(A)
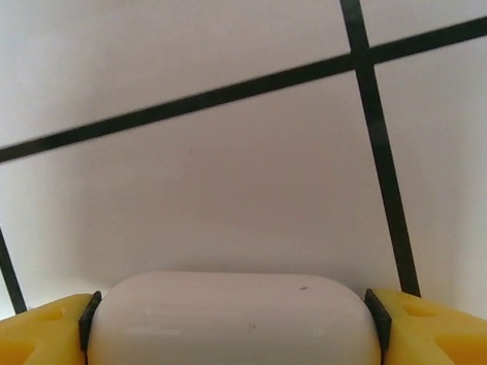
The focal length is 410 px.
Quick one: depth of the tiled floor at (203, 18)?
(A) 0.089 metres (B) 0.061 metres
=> A
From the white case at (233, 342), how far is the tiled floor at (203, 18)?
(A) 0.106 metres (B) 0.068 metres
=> B
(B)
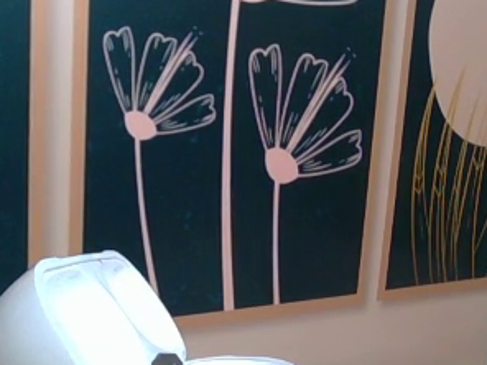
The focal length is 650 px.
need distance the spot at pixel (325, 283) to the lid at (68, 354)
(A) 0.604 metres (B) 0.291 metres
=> A
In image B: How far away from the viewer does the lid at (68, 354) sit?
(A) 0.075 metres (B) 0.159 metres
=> A
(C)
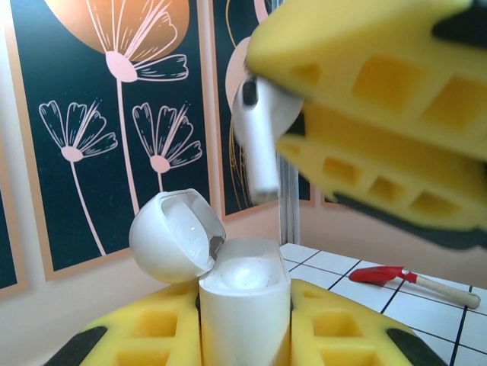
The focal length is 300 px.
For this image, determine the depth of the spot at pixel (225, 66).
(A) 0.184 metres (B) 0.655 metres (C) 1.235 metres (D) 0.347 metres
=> B
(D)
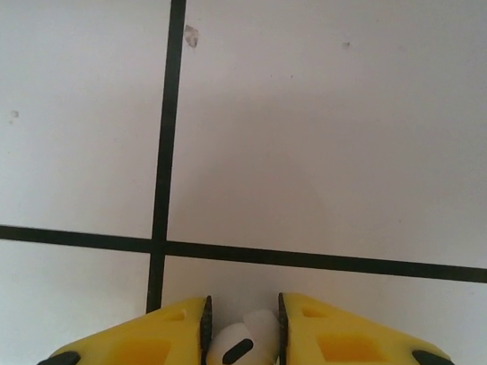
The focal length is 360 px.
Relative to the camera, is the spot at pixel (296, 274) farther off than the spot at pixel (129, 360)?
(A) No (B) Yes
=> B
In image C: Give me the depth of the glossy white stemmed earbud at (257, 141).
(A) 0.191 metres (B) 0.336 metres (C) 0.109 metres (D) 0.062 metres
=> D
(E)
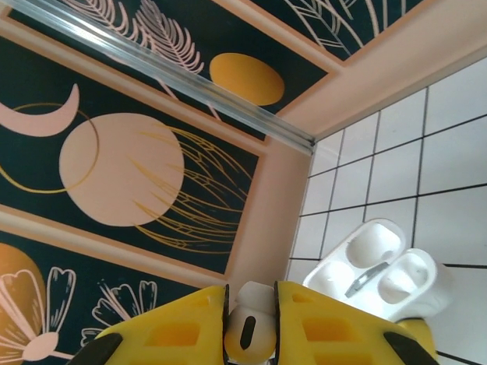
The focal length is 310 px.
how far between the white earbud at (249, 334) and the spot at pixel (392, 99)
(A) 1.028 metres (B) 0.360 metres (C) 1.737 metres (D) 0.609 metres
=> D
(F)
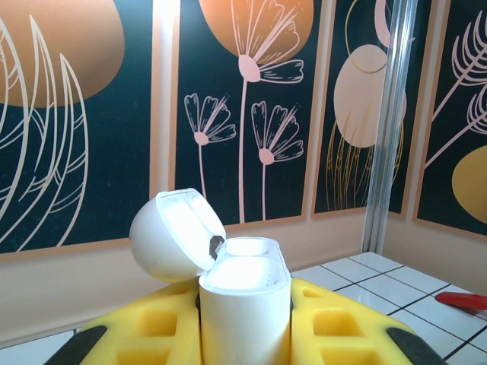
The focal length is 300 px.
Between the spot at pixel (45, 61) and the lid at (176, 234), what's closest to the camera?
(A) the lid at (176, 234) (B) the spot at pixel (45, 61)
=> A
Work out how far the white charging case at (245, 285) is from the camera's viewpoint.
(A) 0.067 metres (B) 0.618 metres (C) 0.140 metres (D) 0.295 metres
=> A
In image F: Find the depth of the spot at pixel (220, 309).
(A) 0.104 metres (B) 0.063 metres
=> B
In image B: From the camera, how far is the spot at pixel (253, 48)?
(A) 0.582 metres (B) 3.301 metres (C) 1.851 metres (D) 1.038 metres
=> A
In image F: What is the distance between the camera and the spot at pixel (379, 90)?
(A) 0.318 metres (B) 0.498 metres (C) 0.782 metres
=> C
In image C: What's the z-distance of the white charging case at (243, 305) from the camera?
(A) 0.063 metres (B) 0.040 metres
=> A
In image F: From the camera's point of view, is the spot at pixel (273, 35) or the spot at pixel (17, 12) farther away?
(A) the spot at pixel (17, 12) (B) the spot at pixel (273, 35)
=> B
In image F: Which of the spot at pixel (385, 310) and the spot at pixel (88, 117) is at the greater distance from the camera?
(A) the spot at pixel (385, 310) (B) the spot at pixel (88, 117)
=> A
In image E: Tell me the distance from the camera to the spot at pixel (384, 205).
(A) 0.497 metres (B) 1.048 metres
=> A
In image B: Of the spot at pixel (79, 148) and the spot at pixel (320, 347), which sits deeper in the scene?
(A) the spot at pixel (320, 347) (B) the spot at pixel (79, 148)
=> A
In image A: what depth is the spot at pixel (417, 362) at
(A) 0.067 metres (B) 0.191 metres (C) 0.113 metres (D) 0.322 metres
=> A
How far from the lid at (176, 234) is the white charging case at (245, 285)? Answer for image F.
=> 0.020 metres
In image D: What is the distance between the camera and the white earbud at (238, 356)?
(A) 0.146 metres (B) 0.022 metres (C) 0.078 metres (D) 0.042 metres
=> C
